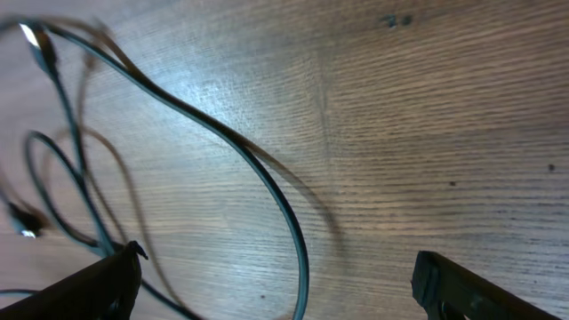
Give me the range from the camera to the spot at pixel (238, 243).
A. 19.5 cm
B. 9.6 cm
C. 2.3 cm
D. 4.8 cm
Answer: A
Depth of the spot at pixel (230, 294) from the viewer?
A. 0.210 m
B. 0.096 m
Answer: A
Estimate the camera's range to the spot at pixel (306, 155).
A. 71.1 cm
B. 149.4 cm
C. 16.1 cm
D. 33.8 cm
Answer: C
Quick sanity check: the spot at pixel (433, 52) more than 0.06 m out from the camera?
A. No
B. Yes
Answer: B
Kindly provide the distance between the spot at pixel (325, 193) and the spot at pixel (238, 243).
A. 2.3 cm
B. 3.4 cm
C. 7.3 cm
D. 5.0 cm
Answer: C
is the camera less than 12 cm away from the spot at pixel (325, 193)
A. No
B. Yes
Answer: A
